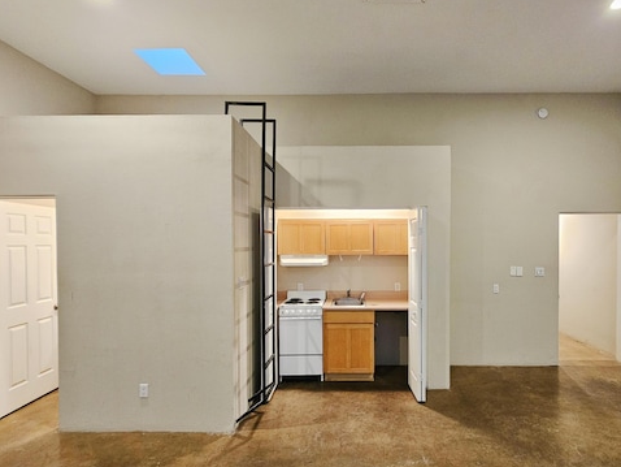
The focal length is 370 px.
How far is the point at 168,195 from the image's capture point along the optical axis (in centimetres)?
347

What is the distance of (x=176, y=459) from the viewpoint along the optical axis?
2.99 metres

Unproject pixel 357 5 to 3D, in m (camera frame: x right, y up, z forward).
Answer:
(0.43, 1.97, 3.25)

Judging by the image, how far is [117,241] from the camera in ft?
11.5

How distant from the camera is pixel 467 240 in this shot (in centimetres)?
489

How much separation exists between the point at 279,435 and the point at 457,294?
9.69 feet

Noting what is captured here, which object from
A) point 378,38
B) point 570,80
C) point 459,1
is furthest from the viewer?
point 570,80

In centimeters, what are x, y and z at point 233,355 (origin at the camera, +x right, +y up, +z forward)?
(-67, -110, 337)

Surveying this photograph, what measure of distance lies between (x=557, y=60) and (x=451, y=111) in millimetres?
1362

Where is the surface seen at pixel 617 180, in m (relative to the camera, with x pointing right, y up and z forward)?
(4.27, 0.74, 4.68)

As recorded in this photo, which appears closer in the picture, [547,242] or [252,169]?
[252,169]

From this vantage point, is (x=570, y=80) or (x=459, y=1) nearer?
(x=459, y=1)

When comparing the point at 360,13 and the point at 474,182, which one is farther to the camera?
the point at 474,182

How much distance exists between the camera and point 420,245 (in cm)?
374

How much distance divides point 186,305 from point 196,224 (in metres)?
0.73

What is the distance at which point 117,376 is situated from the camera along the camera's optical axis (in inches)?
137

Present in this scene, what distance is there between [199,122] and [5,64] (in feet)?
7.90

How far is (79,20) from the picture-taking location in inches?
149

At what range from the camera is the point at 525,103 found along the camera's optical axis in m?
4.85

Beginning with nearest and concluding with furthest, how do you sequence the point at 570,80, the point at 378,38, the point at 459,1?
1. the point at 459,1
2. the point at 378,38
3. the point at 570,80

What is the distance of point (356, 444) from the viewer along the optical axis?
10.0 feet

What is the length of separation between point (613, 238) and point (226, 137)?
18.7ft

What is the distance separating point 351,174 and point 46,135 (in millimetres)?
2913
